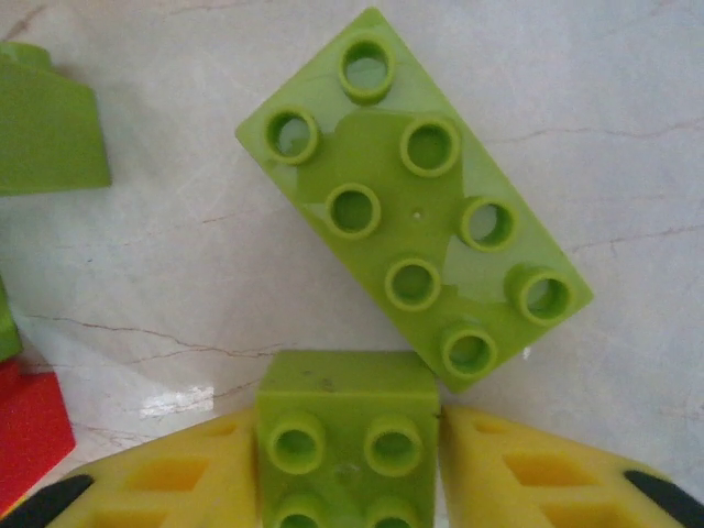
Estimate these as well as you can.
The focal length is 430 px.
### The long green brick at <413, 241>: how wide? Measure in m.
Around 0.030 m

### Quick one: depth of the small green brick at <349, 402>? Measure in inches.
Around 2.9 in

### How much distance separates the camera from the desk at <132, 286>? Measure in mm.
Around 91 mm

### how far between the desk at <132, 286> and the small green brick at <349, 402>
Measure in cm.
Around 5.3 cm

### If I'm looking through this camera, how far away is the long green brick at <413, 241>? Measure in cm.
Around 7.4 cm

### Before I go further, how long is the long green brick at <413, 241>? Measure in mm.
Around 61 mm

